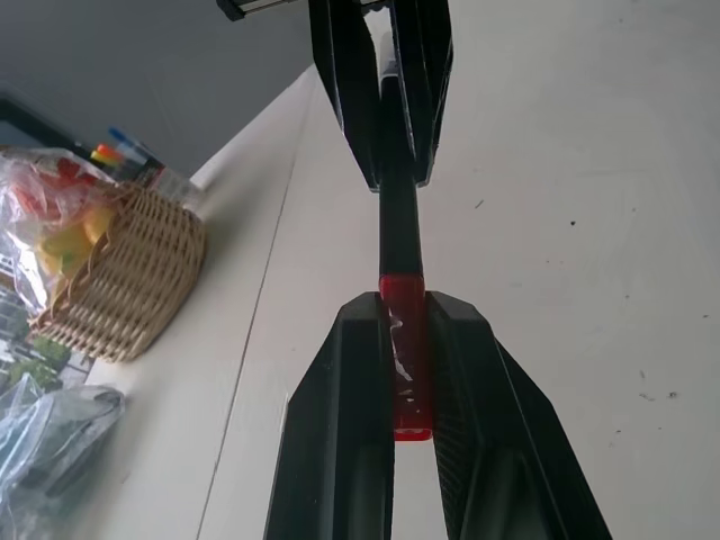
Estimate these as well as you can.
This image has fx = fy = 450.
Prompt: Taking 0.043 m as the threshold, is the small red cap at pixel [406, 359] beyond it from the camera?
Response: Yes

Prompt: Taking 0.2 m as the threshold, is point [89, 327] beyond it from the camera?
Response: Yes

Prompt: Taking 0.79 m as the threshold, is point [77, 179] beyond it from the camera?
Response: No

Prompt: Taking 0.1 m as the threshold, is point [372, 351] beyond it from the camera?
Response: No

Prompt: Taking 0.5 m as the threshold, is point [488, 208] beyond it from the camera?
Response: No

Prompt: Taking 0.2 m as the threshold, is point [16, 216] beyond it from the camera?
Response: Yes

